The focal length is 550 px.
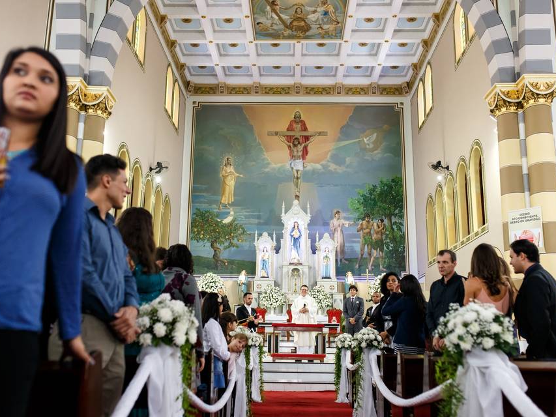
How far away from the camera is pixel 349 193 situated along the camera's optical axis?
18.4 metres

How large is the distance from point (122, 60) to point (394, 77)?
10015 mm

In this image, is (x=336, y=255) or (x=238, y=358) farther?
(x=336, y=255)

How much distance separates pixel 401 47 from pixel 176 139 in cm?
763

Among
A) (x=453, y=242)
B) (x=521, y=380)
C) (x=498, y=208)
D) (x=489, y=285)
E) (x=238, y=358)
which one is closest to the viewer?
(x=521, y=380)

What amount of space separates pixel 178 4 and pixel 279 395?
10764 millimetres

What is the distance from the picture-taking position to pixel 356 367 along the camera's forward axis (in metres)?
6.46

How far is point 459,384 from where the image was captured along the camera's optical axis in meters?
3.18

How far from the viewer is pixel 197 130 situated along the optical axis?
19.1 metres

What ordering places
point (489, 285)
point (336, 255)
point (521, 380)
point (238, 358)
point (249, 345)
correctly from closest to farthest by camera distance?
point (521, 380), point (489, 285), point (238, 358), point (249, 345), point (336, 255)

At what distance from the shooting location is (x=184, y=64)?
705 inches

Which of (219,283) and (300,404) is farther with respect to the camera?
(219,283)

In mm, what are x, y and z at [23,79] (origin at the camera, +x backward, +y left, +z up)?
(-1696, 783, 397)

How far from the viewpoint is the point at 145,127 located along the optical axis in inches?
562

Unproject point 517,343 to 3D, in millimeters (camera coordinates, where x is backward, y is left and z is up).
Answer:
(-3578, -1539, -866)

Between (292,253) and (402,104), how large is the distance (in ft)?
21.5

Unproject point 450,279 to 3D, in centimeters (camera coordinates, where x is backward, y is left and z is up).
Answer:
(-499, -155, -64)

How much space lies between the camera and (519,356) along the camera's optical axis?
4.91 meters

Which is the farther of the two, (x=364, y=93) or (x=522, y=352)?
(x=364, y=93)

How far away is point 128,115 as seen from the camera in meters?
12.9

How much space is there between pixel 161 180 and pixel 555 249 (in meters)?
10.9

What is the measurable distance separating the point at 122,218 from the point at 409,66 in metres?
16.6

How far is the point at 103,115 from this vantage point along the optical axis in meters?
9.62
